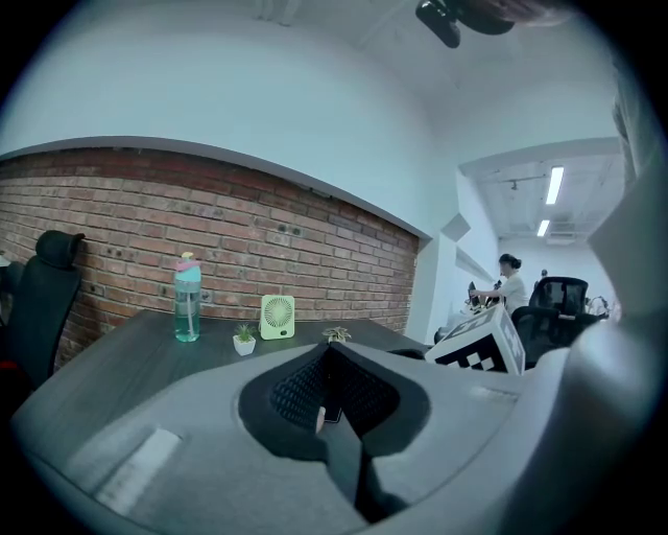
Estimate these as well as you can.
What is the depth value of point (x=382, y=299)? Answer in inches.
About 42.9 inches

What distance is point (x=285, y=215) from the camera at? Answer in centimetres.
About 72.6 centimetres

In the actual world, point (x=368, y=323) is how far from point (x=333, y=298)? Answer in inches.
About 11.1 inches

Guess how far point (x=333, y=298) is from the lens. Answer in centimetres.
About 88.7 centimetres

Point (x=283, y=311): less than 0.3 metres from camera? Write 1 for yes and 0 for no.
0

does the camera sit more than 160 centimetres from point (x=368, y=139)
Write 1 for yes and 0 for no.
0

